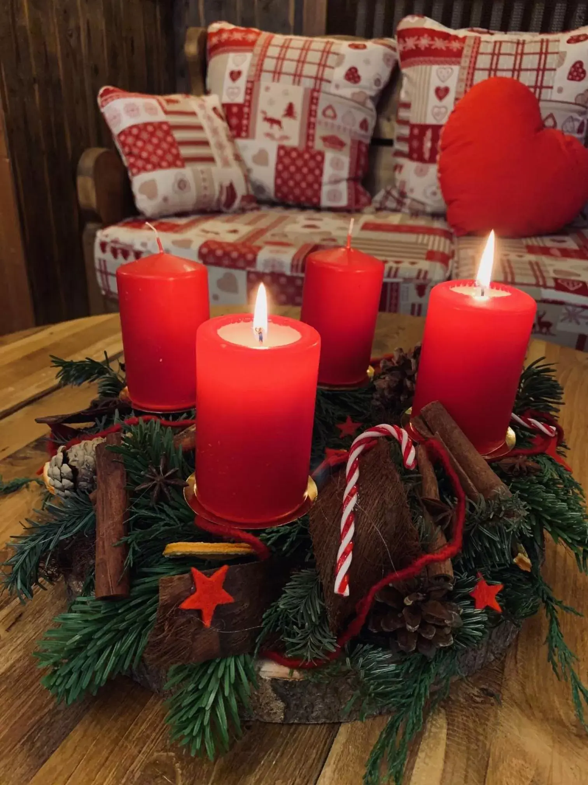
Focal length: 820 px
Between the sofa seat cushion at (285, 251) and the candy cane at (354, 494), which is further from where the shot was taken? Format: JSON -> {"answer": "sofa seat cushion"}
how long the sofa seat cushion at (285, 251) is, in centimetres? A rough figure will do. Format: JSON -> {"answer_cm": 53}
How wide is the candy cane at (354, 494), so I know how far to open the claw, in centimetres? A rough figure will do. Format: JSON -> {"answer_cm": 3}
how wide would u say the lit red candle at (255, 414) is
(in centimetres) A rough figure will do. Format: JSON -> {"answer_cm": 6}
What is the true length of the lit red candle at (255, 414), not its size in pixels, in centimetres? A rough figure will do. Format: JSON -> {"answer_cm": 12}
